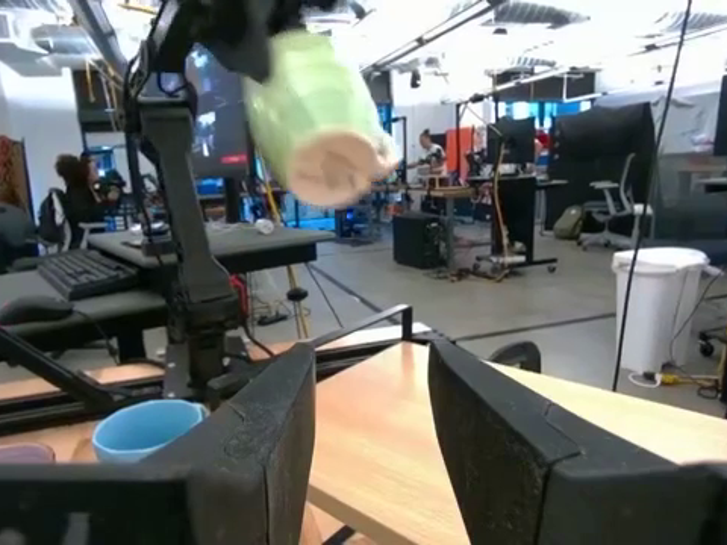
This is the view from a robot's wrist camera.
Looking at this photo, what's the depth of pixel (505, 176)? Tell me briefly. The range from the camera to pixel (505, 176) is 4691 mm.
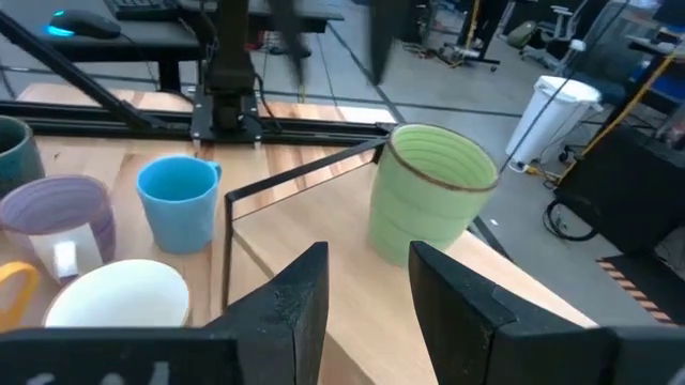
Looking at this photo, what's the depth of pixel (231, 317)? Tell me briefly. The range from the camera to pixel (231, 317) is 61 mm.
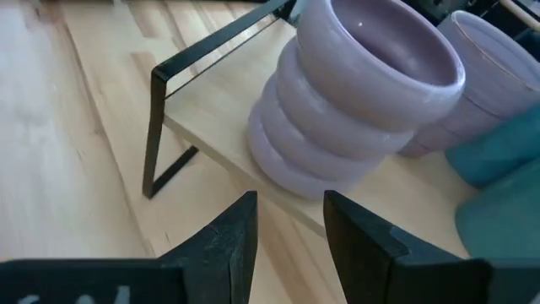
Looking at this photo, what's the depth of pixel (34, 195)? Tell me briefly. The range from the camera to pixel (34, 195) is 259 mm.
